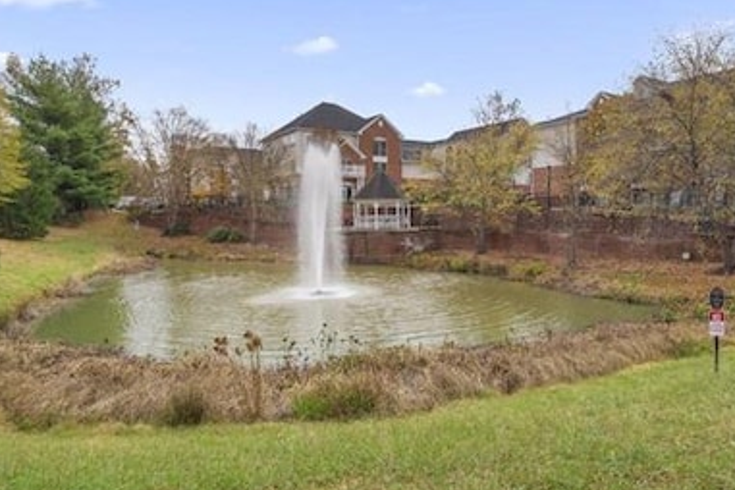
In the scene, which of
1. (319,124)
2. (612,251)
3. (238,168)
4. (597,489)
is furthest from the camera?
(319,124)

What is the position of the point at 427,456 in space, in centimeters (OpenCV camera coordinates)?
(54, 188, 577)

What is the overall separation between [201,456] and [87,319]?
14.2 m

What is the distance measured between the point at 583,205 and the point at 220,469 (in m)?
27.8

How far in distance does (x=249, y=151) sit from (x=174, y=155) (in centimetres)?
523

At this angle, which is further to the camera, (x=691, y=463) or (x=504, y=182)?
(x=504, y=182)

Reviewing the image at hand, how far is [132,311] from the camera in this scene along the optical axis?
20025 mm

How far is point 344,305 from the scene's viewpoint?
19.5 metres

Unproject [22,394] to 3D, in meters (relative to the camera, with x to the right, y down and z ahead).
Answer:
(-5.21, 2.25, 10.09)

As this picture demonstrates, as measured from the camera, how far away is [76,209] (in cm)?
4530

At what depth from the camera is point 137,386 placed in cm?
988

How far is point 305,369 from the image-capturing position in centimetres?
1121

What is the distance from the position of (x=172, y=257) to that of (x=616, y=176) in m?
25.0

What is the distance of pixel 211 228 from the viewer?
150ft

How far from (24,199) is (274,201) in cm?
1494

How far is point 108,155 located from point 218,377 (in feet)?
127

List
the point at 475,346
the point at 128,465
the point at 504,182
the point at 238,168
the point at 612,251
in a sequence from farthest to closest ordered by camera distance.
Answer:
the point at 238,168
the point at 504,182
the point at 612,251
the point at 475,346
the point at 128,465

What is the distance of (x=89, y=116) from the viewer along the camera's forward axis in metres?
43.8

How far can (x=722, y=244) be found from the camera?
2118 centimetres

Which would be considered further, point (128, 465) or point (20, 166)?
point (20, 166)

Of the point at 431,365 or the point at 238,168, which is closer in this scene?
the point at 431,365

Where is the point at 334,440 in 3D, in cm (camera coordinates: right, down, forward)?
(-33, 205, 684)

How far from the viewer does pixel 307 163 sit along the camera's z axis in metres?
25.9
